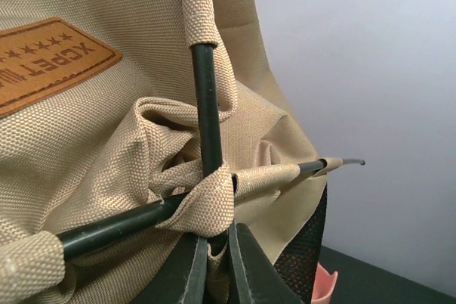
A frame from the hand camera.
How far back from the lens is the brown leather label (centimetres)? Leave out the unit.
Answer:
9.8
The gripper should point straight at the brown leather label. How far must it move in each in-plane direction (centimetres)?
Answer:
6.5 to the left; 5.1 up
